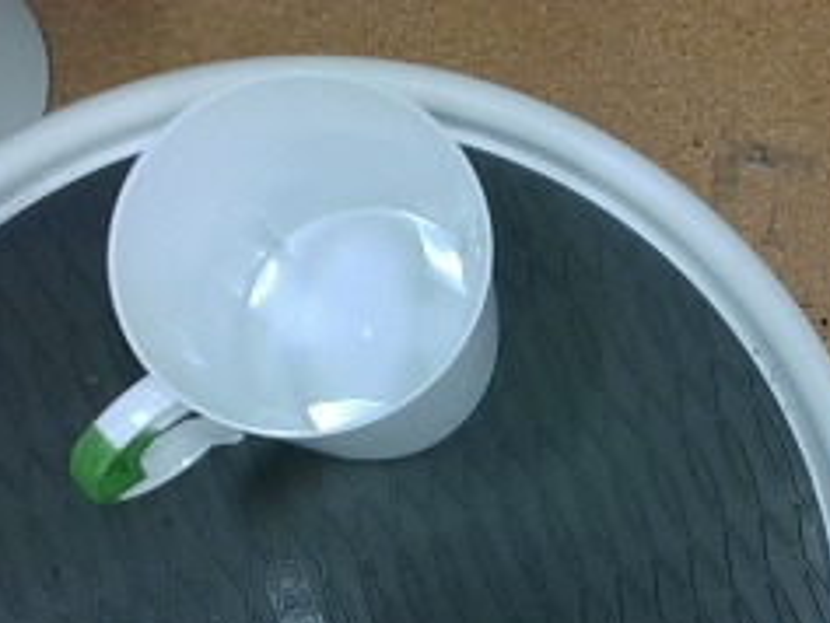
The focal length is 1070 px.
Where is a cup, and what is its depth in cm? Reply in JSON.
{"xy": [299, 257], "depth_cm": 27.3}
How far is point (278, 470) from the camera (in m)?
0.28
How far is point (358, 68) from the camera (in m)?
0.28
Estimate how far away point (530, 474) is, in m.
0.28
